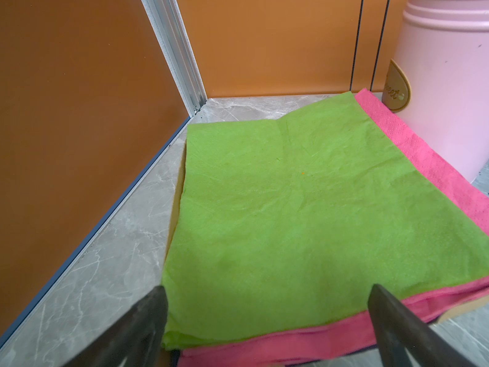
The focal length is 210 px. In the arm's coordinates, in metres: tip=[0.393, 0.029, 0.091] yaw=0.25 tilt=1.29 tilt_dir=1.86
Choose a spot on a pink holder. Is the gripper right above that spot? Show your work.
Pink holder: at (476, 78)
Spot straight below the gripper: (273, 321)
Error right in the image ≈ 0.149 m
Error up in the image ≈ 0.112 m
Image right, in the arm's axes = (cos(yaw), sin(yaw)) = (cos(0.25), sin(0.25)) = (0.969, 0.247)
Image up, in the arm's axes = (-sin(yaw), cos(yaw)) = (-0.247, 0.969)
Move = error right × image right + error up × image up = 0.149 × (0.969, 0.247) + 0.112 × (-0.247, 0.969) = (0.117, 0.145) m
Goal = tip + move = (0.393, 0.029) + (0.117, 0.145) = (0.510, 0.174) m
Length of the move = √(0.117² + 0.145²) = 0.186 m
Lined up (within 0.02 m)? 0.186 ≥ 0.02, so no
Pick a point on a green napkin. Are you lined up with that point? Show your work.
Green napkin: at (300, 205)
Spot straight below the gripper: (273, 321)
Error right in the image ≈ 0.023 m
Error up in the image ≈ 0.074 m
Image right, in the arm's axes = (cos(yaw), sin(yaw)) = (cos(0.25), sin(0.25)) = (0.969, 0.247)
Image up, in the arm's axes = (-sin(yaw), cos(yaw)) = (-0.247, 0.969)
Move = error right × image right + error up × image up = 0.023 × (0.969, 0.247) + 0.074 × (-0.247, 0.969) = (0.004, 0.077) m
Goal = tip + move = (0.393, 0.029) + (0.004, 0.077) = (0.397, 0.106) m
Length of the move = √(0.004² + 0.077²) = 0.077 m
Lined up (within 0.02 m)? 0.077 ≥ 0.02, so no
